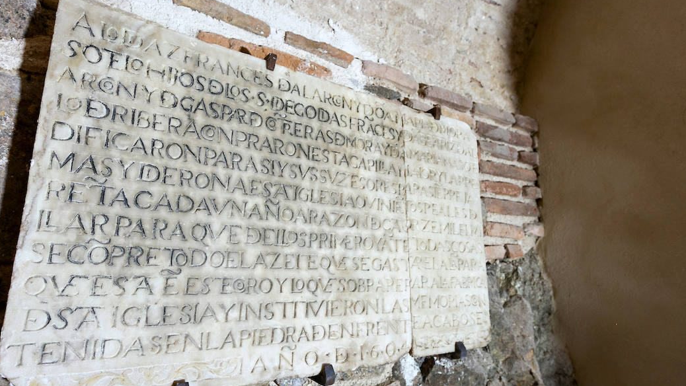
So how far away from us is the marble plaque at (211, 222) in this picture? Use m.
around 0.995 m
